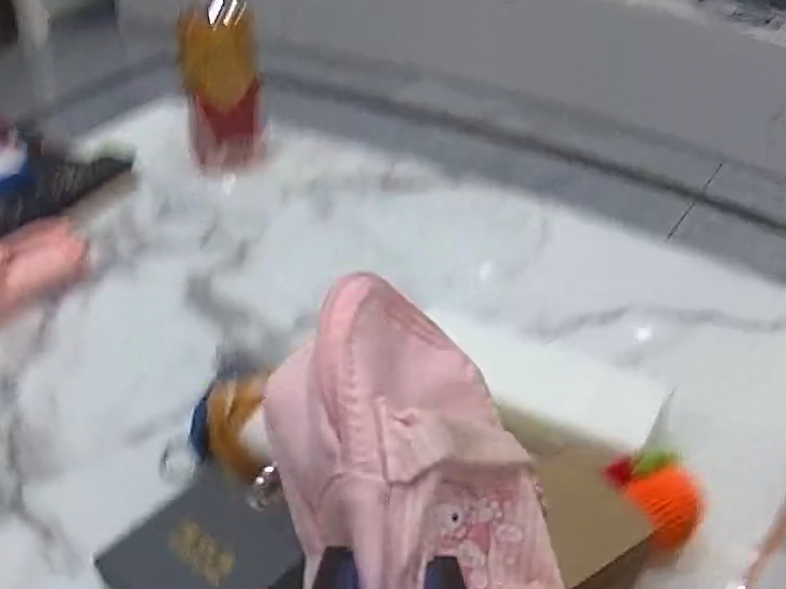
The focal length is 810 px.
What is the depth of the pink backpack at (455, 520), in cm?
15.9
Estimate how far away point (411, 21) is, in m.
1.946
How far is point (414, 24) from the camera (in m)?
1.946
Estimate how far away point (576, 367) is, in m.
0.453
